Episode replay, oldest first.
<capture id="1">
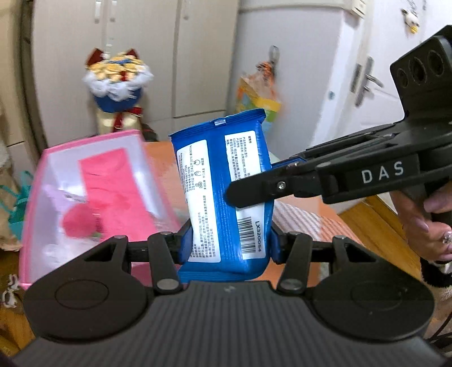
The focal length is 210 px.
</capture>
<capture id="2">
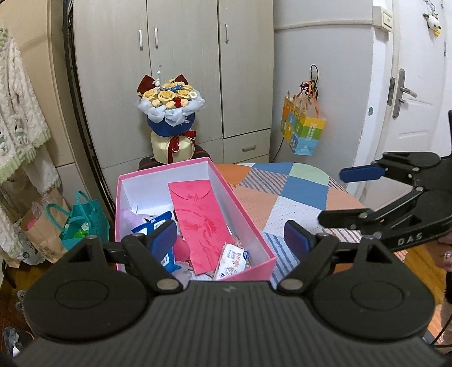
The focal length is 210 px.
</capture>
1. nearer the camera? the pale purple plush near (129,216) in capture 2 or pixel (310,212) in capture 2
The pale purple plush near (129,216) in capture 2.
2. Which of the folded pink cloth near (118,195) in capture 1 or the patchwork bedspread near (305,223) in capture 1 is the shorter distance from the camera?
The folded pink cloth.
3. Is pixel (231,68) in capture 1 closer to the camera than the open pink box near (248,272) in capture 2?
No.
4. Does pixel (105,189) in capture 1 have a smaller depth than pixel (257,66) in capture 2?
Yes.
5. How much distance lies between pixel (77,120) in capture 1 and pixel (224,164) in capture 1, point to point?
Approx. 999 millimeters.
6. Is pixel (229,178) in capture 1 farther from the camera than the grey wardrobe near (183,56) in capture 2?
No.
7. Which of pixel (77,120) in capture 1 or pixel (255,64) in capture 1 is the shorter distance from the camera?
Pixel (77,120) in capture 1.
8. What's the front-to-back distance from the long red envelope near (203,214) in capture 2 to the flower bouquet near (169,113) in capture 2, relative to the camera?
Approx. 352 millimeters.
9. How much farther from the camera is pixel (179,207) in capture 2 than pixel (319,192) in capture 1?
271 millimeters.
